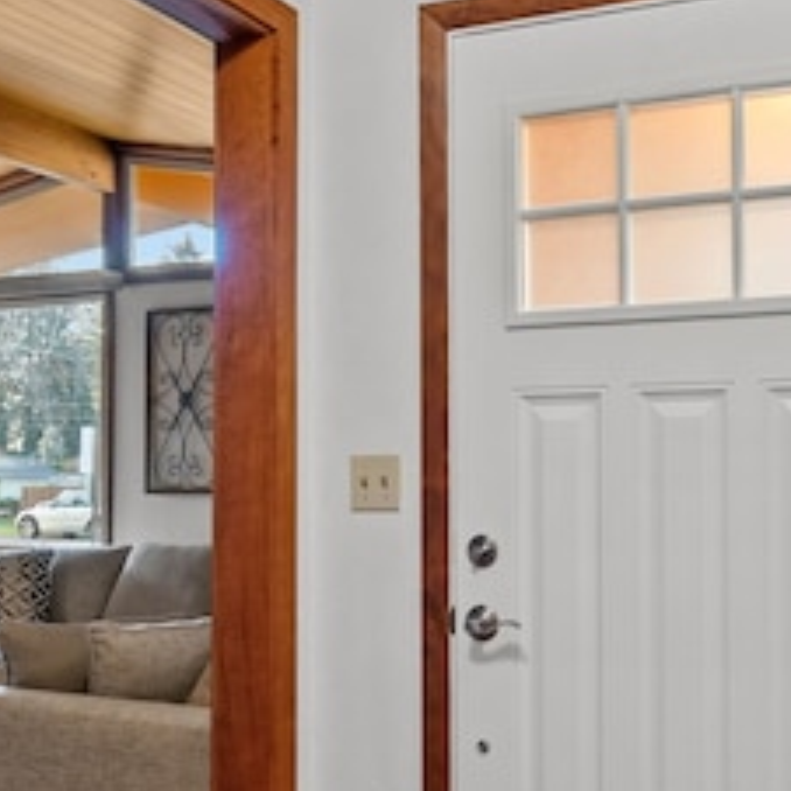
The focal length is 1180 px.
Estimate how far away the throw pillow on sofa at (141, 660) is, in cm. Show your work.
Edge pixels: (88, 661), (209, 661)
Actual size: about 27.6 cm
Size in pixels = 209 - 88 = 121 px
Depth = focal length * actual size / size in pixels = 1180 * 27.6 / 121 = 269.2 cm
